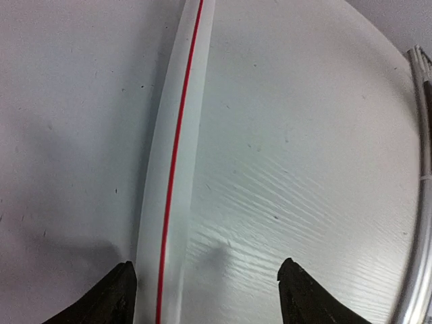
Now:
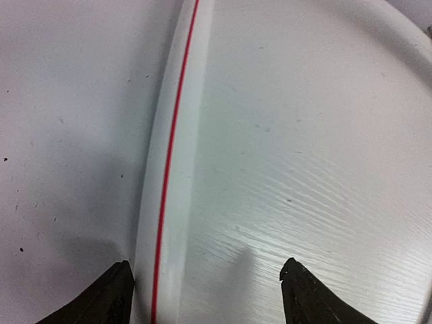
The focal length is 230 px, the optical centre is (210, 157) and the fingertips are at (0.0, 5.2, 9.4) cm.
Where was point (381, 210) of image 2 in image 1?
[355, 226]
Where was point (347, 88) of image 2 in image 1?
[331, 111]
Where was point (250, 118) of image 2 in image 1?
[242, 138]
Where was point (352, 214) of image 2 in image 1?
[331, 229]
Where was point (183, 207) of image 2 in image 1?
[183, 220]
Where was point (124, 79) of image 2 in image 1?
[118, 87]
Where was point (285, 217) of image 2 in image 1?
[272, 232]
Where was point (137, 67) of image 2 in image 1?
[131, 75]
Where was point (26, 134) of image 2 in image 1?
[10, 140]
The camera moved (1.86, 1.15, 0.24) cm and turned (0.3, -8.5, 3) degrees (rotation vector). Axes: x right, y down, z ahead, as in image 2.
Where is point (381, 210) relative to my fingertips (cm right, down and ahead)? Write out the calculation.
Match in image 1: (355, 226)
Lens distortion: too large to triangulate
Depth ≈ 14.5 cm
Right of the camera ≈ 13.6 cm
Down from the camera ≈ 4.2 cm
Offset = (right, down, depth) − fingertips = (13.6, 4.2, 14.5) − (0.0, 5.2, 9.4) = (13.6, -1.0, 5.1) cm
Between the fingers? no
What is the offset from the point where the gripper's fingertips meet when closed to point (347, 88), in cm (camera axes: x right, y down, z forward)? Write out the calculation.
Match in image 1: (331, 111)
Lens distortion: too large to triangulate
Depth ≈ 17.6 cm
Right of the camera ≈ 12.4 cm
Down from the camera ≈ -6.2 cm
Offset = (right, down, depth) − fingertips = (12.4, -6.2, 17.6) − (0.0, 5.2, 9.4) = (12.4, -11.4, 8.2) cm
Between the fingers? no
